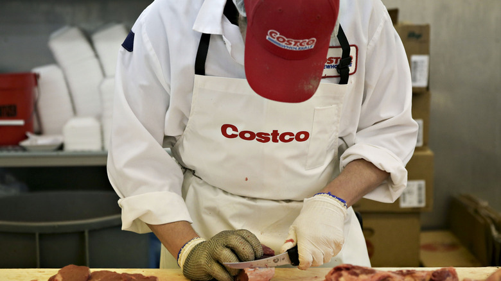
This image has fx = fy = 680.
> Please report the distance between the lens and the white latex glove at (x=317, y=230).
Depth: 49.1in.
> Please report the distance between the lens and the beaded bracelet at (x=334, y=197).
Depth: 51.5in.
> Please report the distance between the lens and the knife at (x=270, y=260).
Depth: 47.4in.
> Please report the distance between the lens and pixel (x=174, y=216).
Depth: 50.5in.
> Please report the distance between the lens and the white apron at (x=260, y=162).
Depth: 51.8in.
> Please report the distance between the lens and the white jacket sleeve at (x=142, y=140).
Depth: 51.1in.
